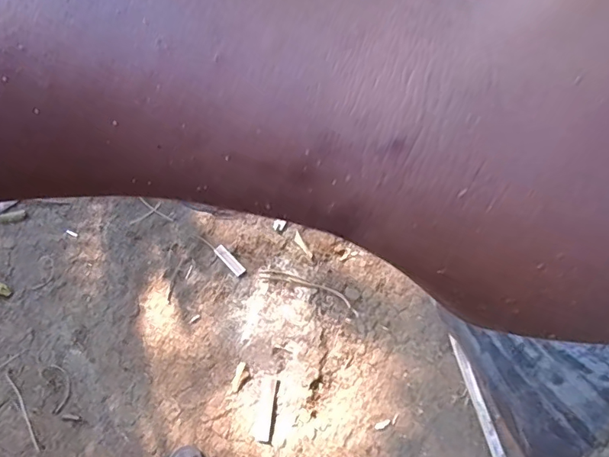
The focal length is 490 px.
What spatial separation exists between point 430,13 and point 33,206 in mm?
1750

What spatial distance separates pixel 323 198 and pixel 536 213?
44mm

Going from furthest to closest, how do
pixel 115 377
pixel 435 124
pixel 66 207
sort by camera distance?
pixel 66 207 → pixel 115 377 → pixel 435 124

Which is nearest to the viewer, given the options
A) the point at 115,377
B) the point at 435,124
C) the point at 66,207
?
the point at 435,124

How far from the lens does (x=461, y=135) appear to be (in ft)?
0.353

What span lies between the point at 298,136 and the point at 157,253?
60.31 inches

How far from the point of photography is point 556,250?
11.4cm

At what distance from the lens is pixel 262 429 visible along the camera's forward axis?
1.293m

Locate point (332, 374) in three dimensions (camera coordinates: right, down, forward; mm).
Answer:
(74, 421, 1402)

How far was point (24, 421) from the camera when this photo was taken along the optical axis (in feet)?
4.109

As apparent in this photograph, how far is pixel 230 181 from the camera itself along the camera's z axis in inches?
4.73

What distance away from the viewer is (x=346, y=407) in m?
1.356

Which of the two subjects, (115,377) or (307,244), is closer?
(115,377)

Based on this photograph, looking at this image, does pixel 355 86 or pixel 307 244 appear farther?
pixel 307 244

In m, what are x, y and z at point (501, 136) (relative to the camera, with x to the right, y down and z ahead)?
(0.039, -0.018, 0.108)

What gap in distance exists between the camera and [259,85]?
4.37 inches

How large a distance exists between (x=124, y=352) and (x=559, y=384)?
1.345 metres

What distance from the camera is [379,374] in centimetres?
141.8

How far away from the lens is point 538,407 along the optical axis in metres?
0.247

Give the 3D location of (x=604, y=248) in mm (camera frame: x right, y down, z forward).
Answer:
(61, 5, 113)

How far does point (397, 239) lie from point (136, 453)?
1367 millimetres

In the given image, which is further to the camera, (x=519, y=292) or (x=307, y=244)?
(x=307, y=244)

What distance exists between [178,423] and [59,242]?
726 millimetres
